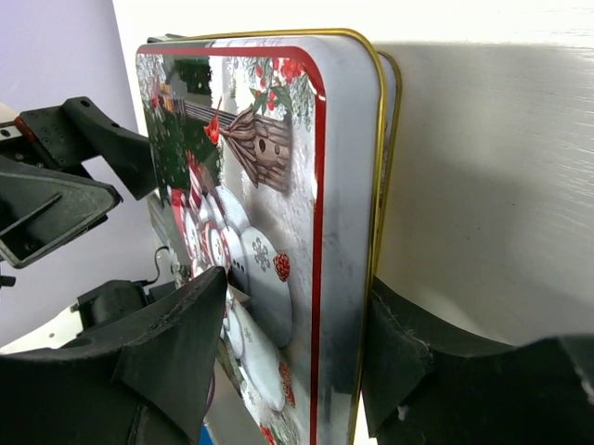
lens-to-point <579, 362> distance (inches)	1.3
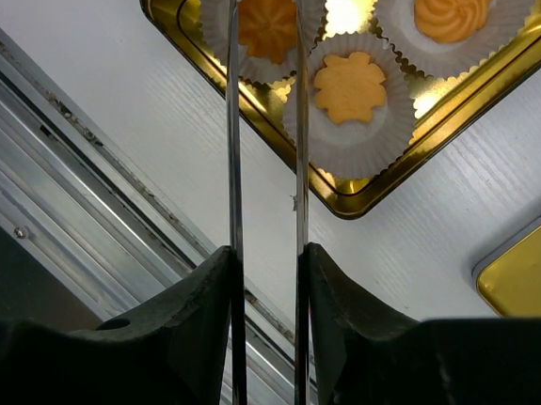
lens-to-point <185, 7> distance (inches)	8.4
